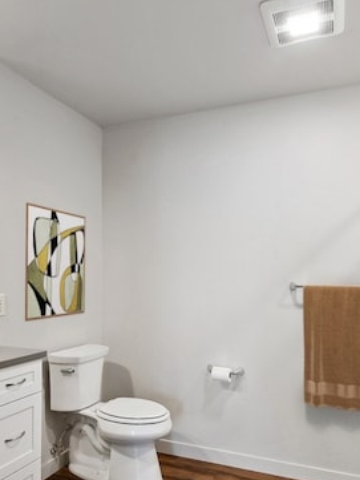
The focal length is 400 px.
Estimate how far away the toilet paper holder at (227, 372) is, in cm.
259.6
